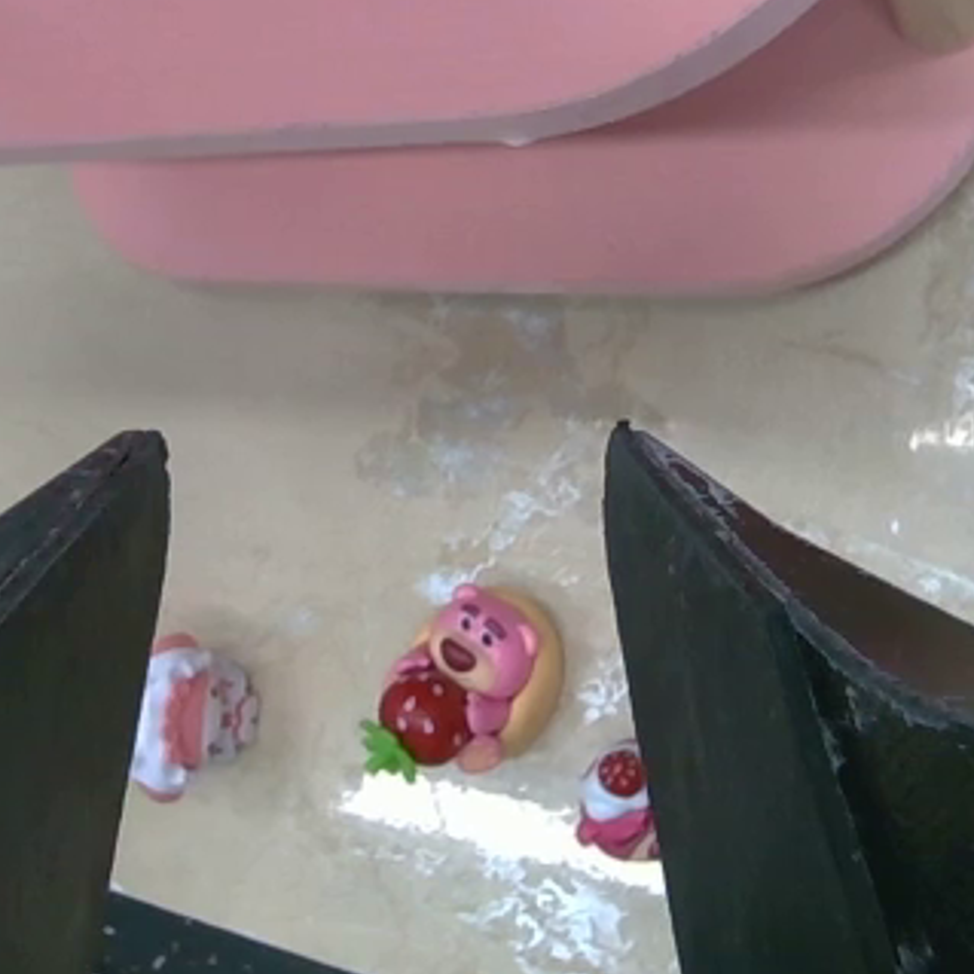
Hey, how wide's the strawberry at (422, 706)?
A. 1.5 cm B. 0.7 cm C. 3.3 cm
C
Distance between the strawberry at (422, 706) and the toy at (199, 703) please
A. 92.6 cm B. 44.1 cm C. 21.0 cm D. 10.0 cm
D
